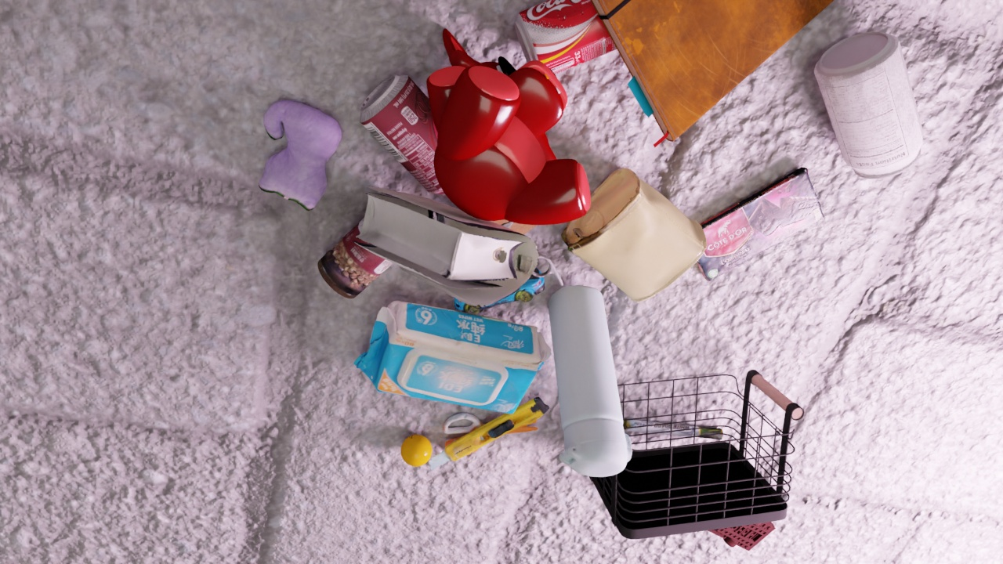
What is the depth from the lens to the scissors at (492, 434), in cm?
93.6
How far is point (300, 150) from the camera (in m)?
0.690
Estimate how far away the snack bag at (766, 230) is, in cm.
83.1
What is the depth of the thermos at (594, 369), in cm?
79.0
